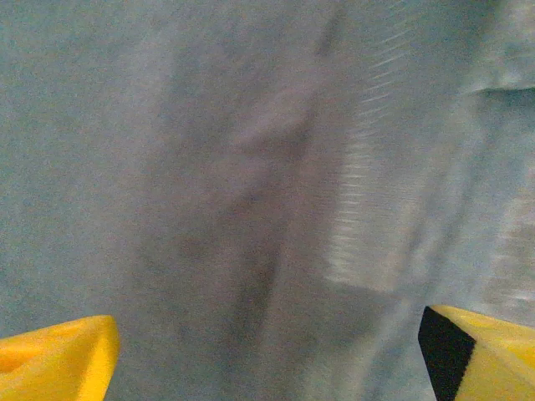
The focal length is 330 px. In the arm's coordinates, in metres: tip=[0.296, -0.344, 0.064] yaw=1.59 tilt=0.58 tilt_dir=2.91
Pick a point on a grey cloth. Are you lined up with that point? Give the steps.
Grey cloth: at (257, 181)
Spot straight below the gripper: (251, 293)
Gap right in the picture: about 0.004 m
Gap up in the picture: about 0.049 m
Picture right, in the arm's axes = (cos(yaw), sin(yaw)) = (cos(1.59), sin(1.59)) = (-0.019, 1.000)
Picture up, in the arm's axes = (-sin(yaw), cos(yaw)) = (-1.000, -0.019)
Move = gap right * picture right + gap up * picture up = 0.004 * (-0.019, 1.000) + 0.049 * (-1.000, -0.019) = (-0.049, 0.003) m
New position = tip + move = (0.296, -0.344) + (-0.049, 0.003) = (0.247, -0.341) m
Length of the move = sqrt((-0.049)^2 + 0.003^2) = 0.049 m
Lined up (within 0.02 m)? 0.049 >= 0.02, so no
